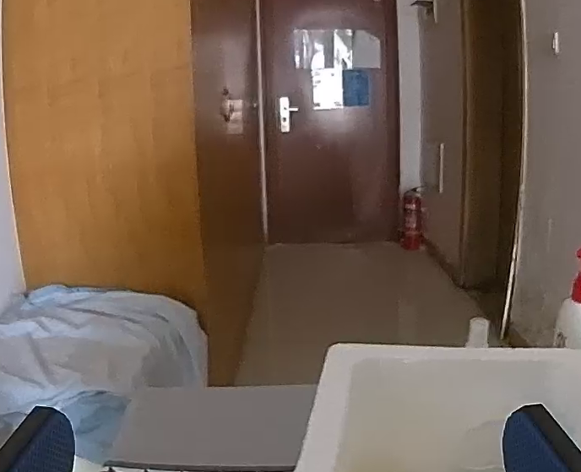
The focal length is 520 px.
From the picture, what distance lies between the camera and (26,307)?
137.1cm

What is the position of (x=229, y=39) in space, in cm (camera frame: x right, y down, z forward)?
(-25.9, -84.1, 210.1)

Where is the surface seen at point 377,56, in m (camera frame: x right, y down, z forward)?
(0.649, -1.342, 3.679)

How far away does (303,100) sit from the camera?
12.355 feet

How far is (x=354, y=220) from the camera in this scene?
3973 millimetres

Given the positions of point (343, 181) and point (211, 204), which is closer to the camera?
point (211, 204)

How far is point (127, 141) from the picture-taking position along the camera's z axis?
1.374 metres

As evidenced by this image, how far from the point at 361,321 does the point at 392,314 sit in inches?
7.36

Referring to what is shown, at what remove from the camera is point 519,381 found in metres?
0.307

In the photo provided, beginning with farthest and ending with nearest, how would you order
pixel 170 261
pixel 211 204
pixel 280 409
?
pixel 211 204
pixel 170 261
pixel 280 409

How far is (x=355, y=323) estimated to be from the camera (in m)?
2.543

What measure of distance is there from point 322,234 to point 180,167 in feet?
8.744

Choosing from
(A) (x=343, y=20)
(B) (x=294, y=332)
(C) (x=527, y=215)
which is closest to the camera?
(C) (x=527, y=215)

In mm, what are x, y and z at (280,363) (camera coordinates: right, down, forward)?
(-41, 542, 2169)

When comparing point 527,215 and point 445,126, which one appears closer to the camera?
point 527,215

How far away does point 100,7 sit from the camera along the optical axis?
50.35 inches

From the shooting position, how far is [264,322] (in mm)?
2591

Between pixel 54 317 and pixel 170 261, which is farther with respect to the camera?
pixel 170 261

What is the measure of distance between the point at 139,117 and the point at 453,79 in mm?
2203

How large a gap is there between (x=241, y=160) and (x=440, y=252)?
1.632 m

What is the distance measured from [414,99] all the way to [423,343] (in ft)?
6.969

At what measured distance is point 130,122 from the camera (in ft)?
4.467

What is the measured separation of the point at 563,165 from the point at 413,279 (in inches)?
61.62
